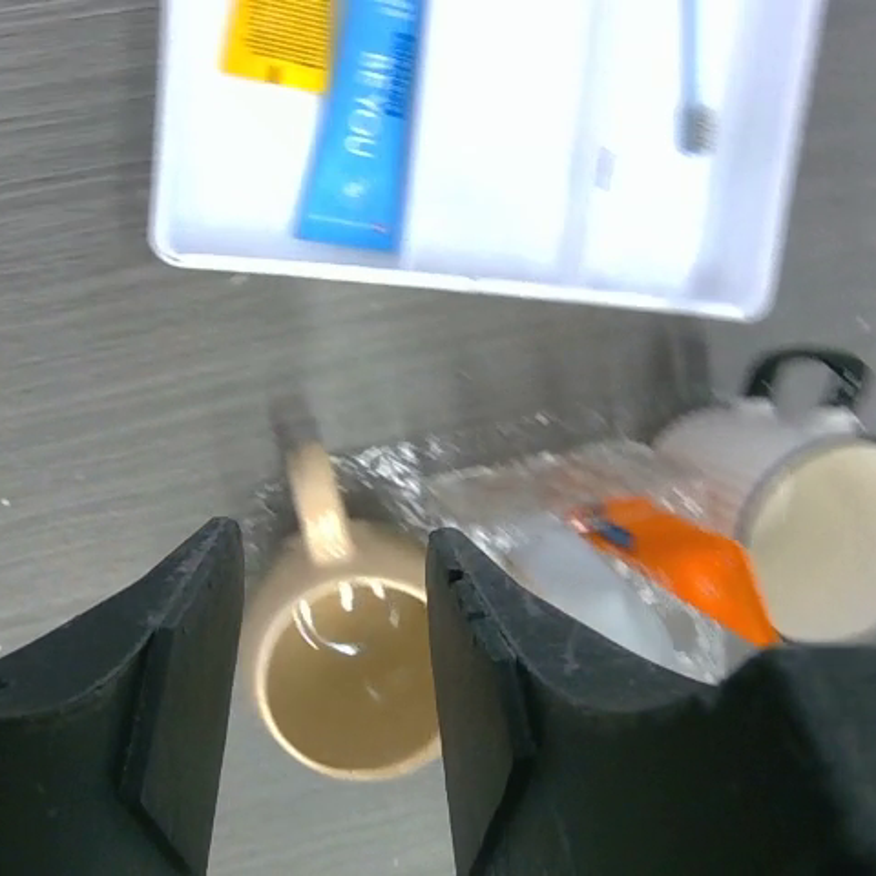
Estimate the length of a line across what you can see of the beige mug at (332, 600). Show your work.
Actual span ≈ 13.3 cm
Edges: (319, 445), (347, 778)
Apparent span = √((347 − 319)² + (778 − 445)²) = 334 px
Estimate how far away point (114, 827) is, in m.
0.066
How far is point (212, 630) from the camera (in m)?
0.111
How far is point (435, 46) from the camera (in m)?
0.347
